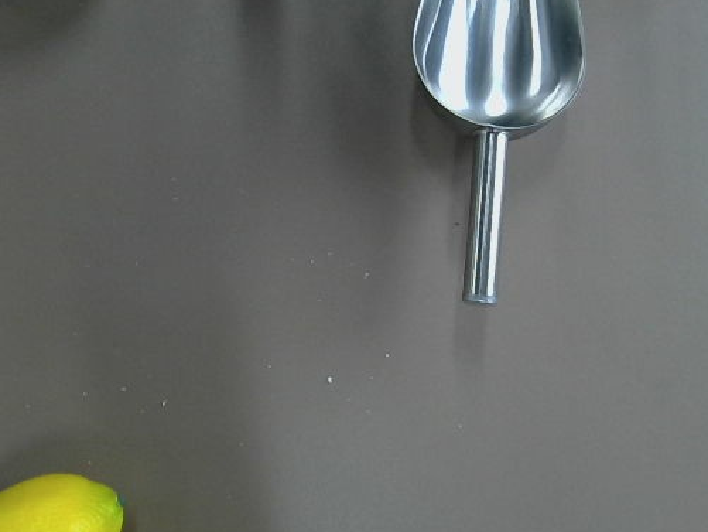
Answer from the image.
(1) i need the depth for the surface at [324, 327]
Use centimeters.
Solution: 39.1 cm.
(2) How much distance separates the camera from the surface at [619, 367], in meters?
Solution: 0.393 m.
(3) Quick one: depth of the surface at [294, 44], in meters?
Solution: 0.396 m.
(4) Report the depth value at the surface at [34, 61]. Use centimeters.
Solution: 39.3 cm.
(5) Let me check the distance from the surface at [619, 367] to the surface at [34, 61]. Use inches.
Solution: 15.5 in.
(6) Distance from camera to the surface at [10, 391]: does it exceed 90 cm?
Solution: No.
